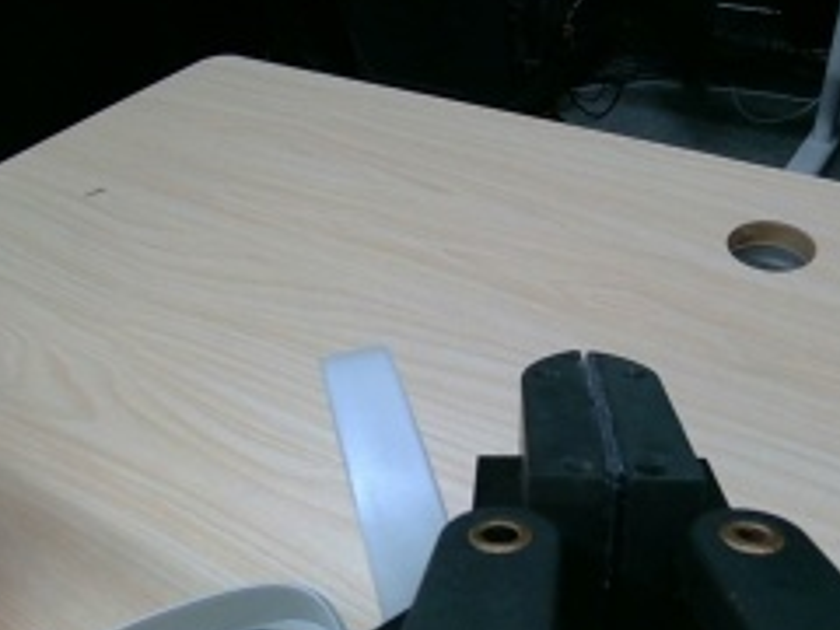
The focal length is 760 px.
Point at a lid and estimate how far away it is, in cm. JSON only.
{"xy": [379, 474], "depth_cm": 10.9}
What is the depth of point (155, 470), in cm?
34.8
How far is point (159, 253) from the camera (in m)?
0.472
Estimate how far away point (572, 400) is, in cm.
10.0
